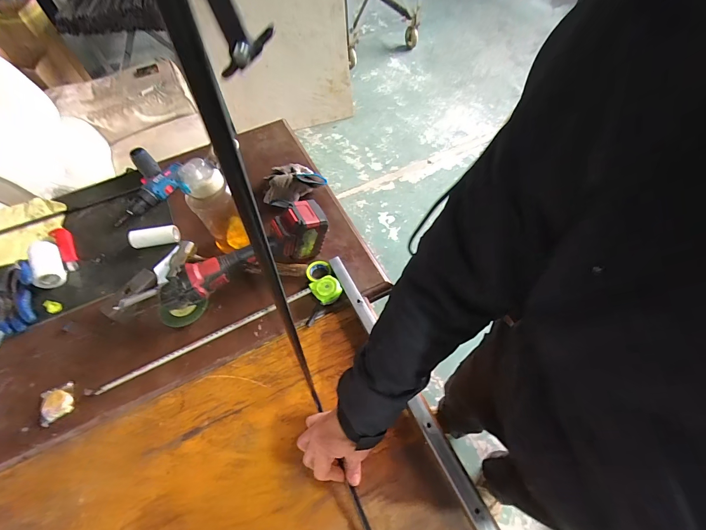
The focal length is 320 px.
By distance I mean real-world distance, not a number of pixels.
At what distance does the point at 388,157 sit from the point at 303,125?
770mm

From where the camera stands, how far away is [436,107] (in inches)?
88.36

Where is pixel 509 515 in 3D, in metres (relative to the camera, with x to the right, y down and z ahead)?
(0.525, 0.836, 1.083)

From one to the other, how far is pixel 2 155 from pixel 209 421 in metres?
1.206

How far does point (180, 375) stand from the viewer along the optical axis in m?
0.641

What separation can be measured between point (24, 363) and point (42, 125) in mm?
891

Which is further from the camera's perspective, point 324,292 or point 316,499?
point 324,292

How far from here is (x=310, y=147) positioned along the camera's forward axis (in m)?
2.259

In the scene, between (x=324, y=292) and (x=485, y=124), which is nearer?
(x=324, y=292)

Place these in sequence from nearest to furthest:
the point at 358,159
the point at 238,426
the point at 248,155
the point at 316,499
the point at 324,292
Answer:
the point at 316,499, the point at 238,426, the point at 324,292, the point at 248,155, the point at 358,159

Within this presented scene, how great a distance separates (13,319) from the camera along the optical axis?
70.4 centimetres

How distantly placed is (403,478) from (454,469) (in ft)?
0.273

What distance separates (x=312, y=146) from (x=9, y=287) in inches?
73.38

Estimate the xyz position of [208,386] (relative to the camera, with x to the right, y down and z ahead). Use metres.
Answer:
(-0.279, 0.235, 0.628)

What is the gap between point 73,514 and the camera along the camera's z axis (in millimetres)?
538

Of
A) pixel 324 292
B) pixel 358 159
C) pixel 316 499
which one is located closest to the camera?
pixel 316 499

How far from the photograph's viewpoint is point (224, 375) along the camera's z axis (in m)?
0.636

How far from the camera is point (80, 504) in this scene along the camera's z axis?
54.5cm

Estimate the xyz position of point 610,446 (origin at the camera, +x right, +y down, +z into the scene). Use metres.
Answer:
(0.167, 0.117, 0.209)

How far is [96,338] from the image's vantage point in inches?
26.81

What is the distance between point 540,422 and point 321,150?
2.194m

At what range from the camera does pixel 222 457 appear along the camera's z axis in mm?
565

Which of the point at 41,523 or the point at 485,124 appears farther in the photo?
the point at 485,124
